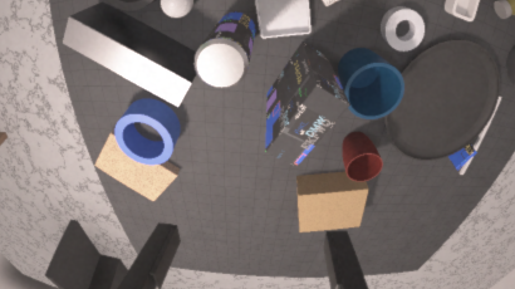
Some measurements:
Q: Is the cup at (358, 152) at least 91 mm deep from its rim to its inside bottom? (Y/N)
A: N.
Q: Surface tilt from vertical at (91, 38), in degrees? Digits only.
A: 89
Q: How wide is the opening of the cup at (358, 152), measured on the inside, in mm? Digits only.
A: 58
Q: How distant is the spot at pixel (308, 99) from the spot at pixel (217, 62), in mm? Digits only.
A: 94
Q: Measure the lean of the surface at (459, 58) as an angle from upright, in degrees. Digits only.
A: 90
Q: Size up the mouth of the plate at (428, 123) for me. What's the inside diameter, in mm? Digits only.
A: 239
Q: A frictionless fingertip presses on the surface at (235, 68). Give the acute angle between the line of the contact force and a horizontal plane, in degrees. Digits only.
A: 90
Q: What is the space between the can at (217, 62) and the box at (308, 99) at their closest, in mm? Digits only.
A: 60
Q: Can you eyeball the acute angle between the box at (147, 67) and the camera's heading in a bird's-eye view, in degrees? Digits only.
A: 60
